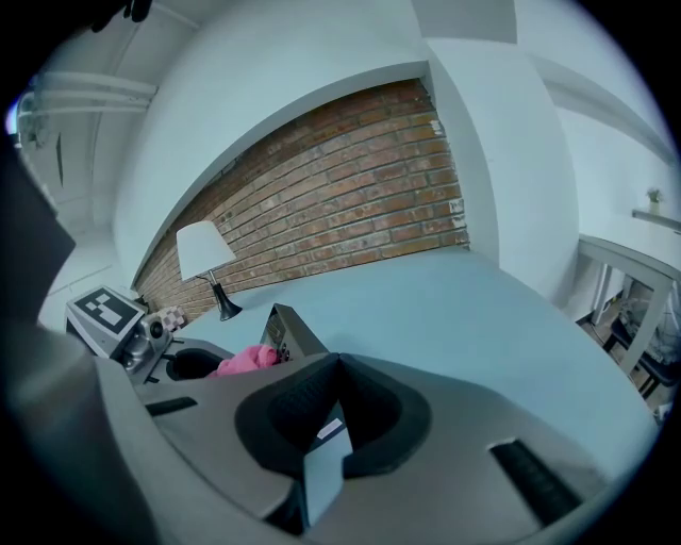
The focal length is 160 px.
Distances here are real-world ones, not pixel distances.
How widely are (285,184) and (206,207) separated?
22.90 inches

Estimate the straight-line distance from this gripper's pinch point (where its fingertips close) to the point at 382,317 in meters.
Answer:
0.211

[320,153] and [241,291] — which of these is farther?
[241,291]

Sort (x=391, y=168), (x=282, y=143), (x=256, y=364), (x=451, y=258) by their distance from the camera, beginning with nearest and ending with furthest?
(x=256, y=364) < (x=451, y=258) < (x=391, y=168) < (x=282, y=143)

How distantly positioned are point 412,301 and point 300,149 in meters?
0.675

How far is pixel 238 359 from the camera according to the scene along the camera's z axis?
12.3 cm

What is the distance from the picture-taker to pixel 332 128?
0.488 meters

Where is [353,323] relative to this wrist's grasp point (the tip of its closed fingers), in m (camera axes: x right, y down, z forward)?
(0.033, 0.049, 0.200)

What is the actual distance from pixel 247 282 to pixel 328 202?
64.5 cm

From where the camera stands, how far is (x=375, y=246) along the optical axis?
611mm

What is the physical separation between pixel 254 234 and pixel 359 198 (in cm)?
52.9

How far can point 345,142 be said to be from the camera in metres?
0.500

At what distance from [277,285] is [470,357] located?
75.4cm

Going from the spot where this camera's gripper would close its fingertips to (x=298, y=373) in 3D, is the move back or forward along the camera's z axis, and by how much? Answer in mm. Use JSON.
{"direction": "back", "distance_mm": 35}

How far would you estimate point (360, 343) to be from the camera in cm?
25.0

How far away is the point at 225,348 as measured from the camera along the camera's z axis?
13.09 inches

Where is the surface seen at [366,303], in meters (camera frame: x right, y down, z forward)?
(0.060, 0.075, 0.361)

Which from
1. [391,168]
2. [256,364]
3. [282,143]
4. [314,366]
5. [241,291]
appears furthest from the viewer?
[241,291]

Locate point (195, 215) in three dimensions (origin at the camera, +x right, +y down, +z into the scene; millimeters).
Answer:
(-947, -365, 802)

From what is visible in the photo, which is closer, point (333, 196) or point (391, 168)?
point (391, 168)

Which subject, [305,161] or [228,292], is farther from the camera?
[228,292]

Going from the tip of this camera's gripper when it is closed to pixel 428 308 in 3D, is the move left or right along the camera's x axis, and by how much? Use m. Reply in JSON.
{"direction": "right", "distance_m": 0.171}

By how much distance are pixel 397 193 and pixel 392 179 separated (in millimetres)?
53

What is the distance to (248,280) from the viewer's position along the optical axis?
0.844m

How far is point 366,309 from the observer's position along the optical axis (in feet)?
1.117

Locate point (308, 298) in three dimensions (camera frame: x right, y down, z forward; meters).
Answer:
(-0.101, 0.085, 0.489)

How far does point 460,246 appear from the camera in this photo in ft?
1.631
